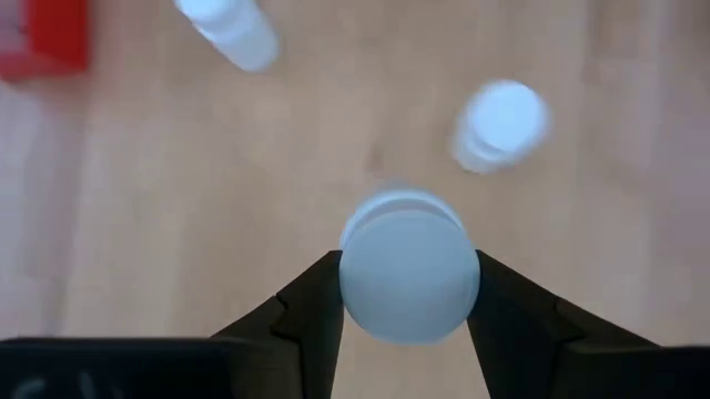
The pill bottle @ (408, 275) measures 3.4 cm across.
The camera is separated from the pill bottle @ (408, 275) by 9.0 cm.
